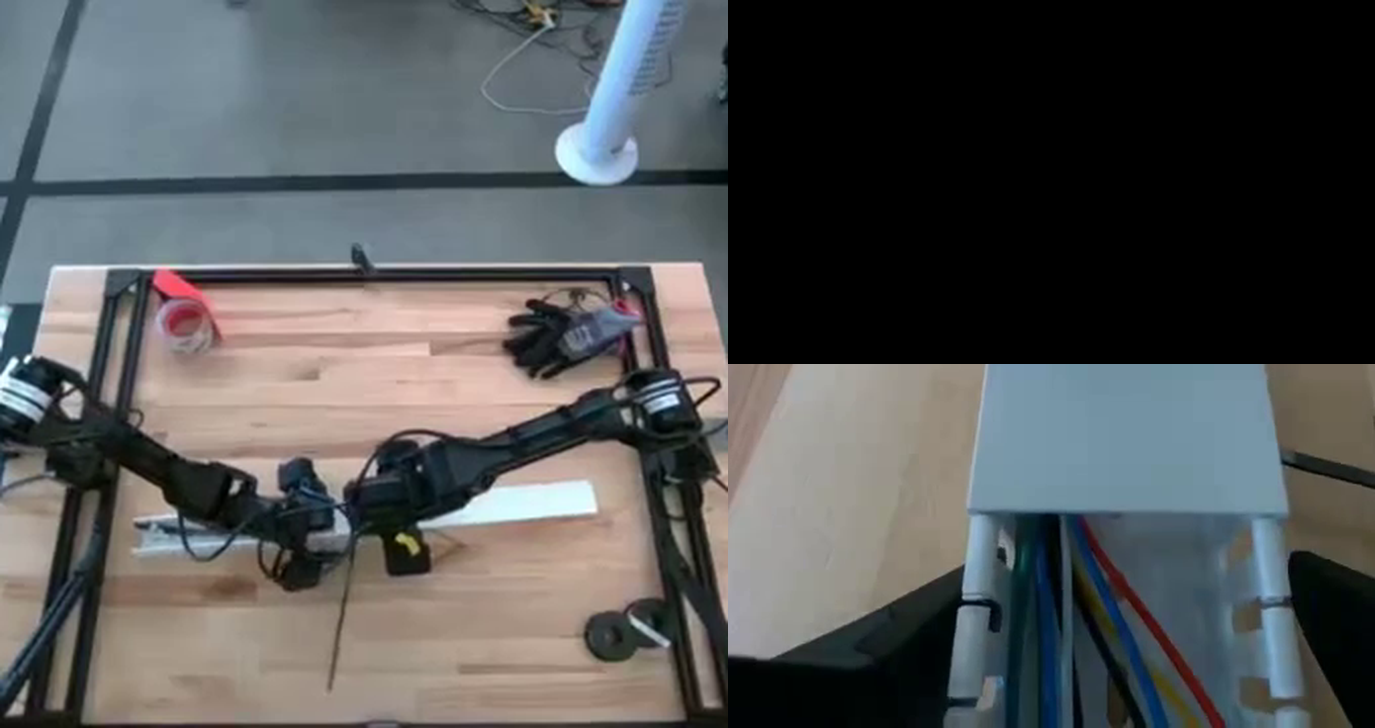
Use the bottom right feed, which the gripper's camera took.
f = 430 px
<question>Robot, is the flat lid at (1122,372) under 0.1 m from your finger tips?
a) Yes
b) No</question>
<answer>a) Yes</answer>
